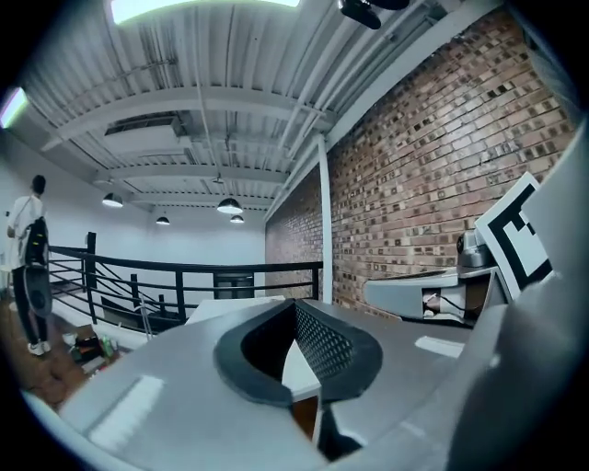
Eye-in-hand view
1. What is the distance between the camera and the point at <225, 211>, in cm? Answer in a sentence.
The range from the camera to the point at <225, 211> is 270.3 cm.
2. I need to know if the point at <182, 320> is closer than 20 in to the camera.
Nope
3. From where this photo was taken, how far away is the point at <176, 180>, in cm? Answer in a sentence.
From the viewpoint of this photo, the point at <176, 180> is 312.4 cm away.
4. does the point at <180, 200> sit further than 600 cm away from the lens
Nope
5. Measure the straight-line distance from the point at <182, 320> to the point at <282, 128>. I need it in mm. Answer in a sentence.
From the point at <182, 320> to the point at <282, 128> it is 2793 mm.
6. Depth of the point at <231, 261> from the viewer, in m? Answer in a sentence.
The distance between the lens and the point at <231, 261> is 5.449 m.
